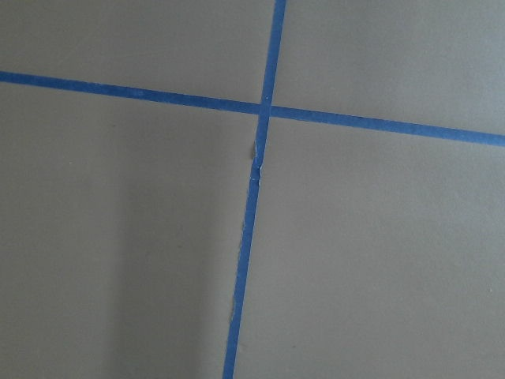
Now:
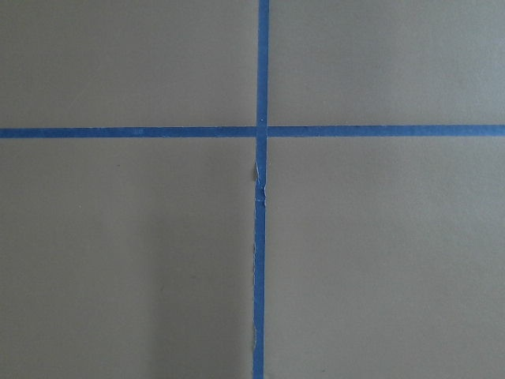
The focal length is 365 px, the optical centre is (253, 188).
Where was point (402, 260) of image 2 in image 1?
[383, 252]
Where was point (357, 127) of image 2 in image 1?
[361, 118]
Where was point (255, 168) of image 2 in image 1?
[253, 146]
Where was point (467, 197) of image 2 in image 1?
[454, 200]
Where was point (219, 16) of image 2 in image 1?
out of view
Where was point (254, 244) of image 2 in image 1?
[243, 221]
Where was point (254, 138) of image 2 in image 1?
[256, 116]
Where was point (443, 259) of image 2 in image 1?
[422, 256]
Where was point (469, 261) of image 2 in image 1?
[445, 261]
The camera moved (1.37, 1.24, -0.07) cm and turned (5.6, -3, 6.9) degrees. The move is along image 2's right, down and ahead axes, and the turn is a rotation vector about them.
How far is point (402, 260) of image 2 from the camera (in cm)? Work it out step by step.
In image 1: (383, 252)
Lens distortion: small
Corrected for the turn = (383, 252) rotated by (-5.6, 3, -6.9) degrees = (417, 273)
Disparity in x = 417 - 402 = 15 px
Pixels from centre = 417 - 253 = 164 px
Depth = (focal length × move right - pixels from centre × move ahead) / disparity = (365 × 1.37 - 164 × (-0.07)) / 15 = (500.05 - (-11.48)) / 15 = 511.53 / 15 = 34.1 cm
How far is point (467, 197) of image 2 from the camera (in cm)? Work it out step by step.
In image 1: (454, 200)
Lens distortion: small
Corrected for the turn = (454, 200) rotated by (-5.6, 3, -6.9) degrees = (483, 210)
Disparity in x = 483 - 467 = 16 px
Pixels from centre = 483 - 253 = 230 px
Depth = (focal length × move right - pixels from centre × move ahead) / disparity = (365 × 1.37 - 230 × (-0.07)) / 16 = (500.05 - (-16.1)) / 16 = 516.15 / 16 = 32.3 cm
